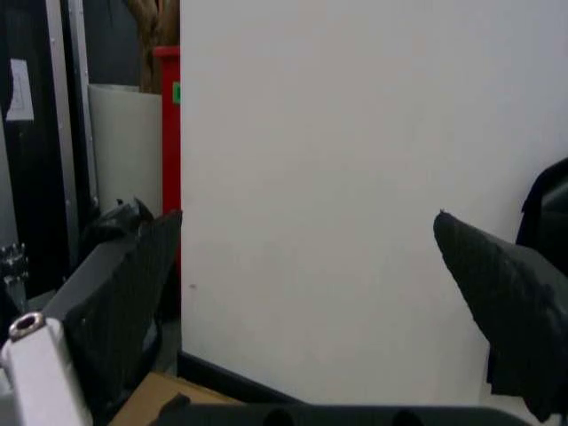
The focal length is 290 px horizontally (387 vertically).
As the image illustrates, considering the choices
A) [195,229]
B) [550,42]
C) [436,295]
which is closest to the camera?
[550,42]

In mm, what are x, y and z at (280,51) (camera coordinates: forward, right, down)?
(499, -2, -216)

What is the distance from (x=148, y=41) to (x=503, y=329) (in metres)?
1.100

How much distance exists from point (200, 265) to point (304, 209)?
0.263m

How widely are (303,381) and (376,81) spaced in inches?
18.20

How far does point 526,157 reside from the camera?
1.372 feet

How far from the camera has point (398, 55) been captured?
0.446 meters

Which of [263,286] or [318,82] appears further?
[263,286]

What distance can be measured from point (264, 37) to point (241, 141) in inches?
5.70

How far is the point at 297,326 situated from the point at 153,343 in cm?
34.2

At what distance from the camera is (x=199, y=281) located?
2.128ft

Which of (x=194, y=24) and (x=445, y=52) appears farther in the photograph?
(x=194, y=24)

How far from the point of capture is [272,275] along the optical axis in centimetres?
58.7

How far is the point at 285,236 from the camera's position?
1.844 ft

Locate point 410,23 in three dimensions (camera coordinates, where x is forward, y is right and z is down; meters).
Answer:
(0.433, 0.195, -0.221)

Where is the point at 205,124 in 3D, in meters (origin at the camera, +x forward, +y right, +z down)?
(0.572, -0.152, -0.139)

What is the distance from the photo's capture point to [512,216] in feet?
1.436

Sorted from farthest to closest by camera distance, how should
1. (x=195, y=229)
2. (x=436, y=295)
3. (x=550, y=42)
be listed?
(x=195, y=229) > (x=436, y=295) > (x=550, y=42)

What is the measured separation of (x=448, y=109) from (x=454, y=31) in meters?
0.083

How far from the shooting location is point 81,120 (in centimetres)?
101.7

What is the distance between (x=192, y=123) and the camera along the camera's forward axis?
581 millimetres

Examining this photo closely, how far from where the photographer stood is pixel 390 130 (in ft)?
1.536

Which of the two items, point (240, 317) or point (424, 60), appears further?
point (240, 317)
